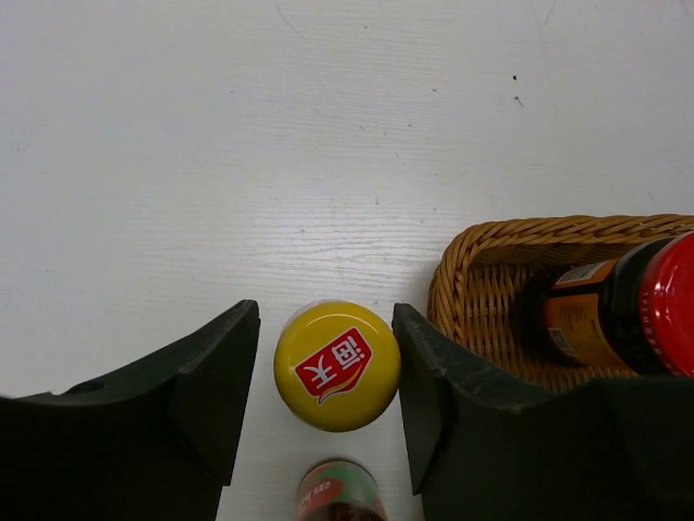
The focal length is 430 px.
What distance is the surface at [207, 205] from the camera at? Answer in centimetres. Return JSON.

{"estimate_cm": 30.8}

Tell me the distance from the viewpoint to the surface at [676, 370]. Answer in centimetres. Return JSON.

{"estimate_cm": 16.1}

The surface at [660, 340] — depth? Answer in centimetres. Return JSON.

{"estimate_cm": 16.1}

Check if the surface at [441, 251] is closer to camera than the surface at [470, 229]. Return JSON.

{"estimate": false}

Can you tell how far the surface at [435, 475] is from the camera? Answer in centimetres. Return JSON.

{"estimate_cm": 7.5}

